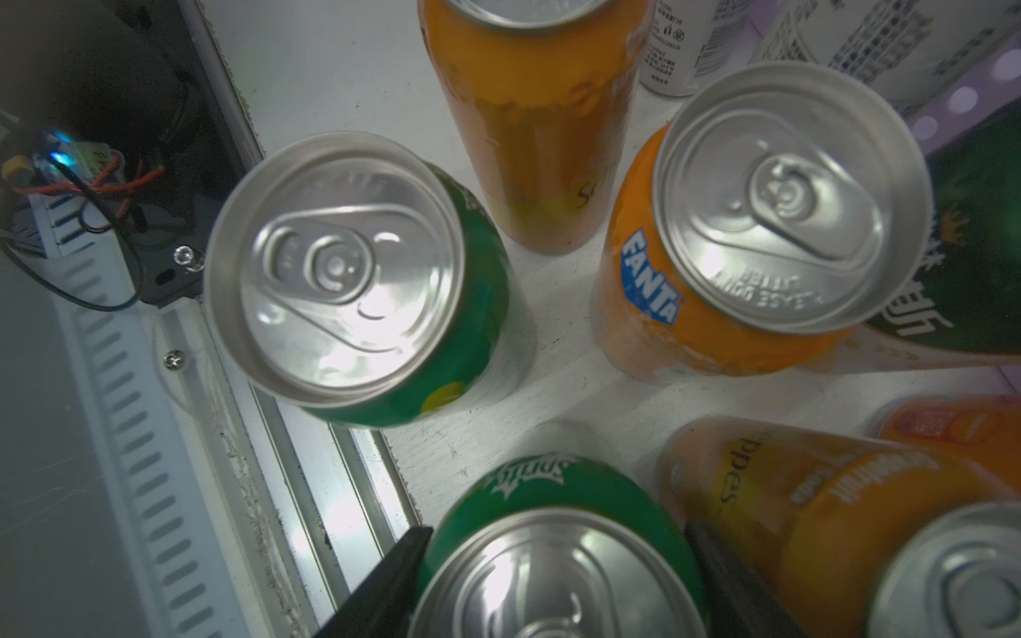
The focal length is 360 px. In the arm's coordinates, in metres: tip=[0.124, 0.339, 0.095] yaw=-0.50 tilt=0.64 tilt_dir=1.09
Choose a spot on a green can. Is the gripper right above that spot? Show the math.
Green can: at (353, 265)
Spot straight below the gripper: (543, 472)
Gap right in the image ≈ -0.041 m
Gap up in the image ≈ 0.058 m
Image right, in the arm's axes = (cos(yaw), sin(yaw)) = (cos(-0.50), sin(-0.50)) = (0.878, -0.479)
Image up, in the arm's axes = (-sin(yaw), cos(yaw)) = (0.479, 0.878)
Move = gap right × image right + gap up × image up = -0.041 × (0.878, -0.479) + 0.058 × (0.479, 0.878) = (-0.008, 0.071) m
New position = tip + move = (0.124, 0.339) + (-0.008, 0.071) = (0.116, 0.410) m
Length of the move = √((-0.008)² + 0.071²) = 0.071 m
Lined up (within 0.02 m)? 0.071 ≥ 0.02, so no
